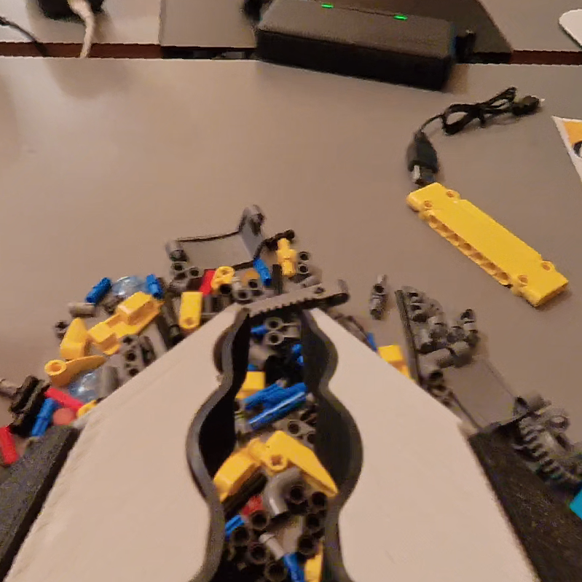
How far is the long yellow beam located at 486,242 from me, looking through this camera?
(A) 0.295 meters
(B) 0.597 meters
(A) 0.295 meters
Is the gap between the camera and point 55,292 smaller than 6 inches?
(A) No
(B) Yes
(A) No
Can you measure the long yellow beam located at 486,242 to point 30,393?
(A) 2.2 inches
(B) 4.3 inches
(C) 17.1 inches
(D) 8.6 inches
(D) 8.6 inches
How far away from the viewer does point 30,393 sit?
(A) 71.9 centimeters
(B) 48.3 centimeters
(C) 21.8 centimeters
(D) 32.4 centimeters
(C) 21.8 centimeters
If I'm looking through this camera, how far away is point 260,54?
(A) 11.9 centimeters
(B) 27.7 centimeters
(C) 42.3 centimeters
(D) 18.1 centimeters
(C) 42.3 centimeters
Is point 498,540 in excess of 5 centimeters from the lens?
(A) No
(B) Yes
(B) Yes
